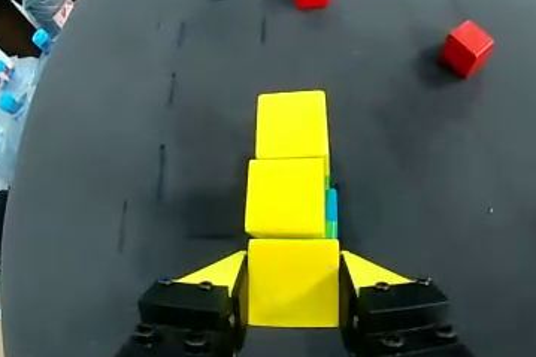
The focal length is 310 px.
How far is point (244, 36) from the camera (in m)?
0.28
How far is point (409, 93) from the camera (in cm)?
23.3
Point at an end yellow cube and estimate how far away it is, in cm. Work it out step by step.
Location: (293, 118)
Opposite edges: (256, 127), (327, 127)
Apparent size = 327 - 256 = 71 px
Real size ≈ 3.0 cm
Depth = focal length * real size / apparent size = 310 * 3.0 / 71 = 13.1 cm
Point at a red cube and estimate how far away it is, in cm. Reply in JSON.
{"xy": [468, 47], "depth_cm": 20.8}
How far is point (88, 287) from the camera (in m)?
0.20
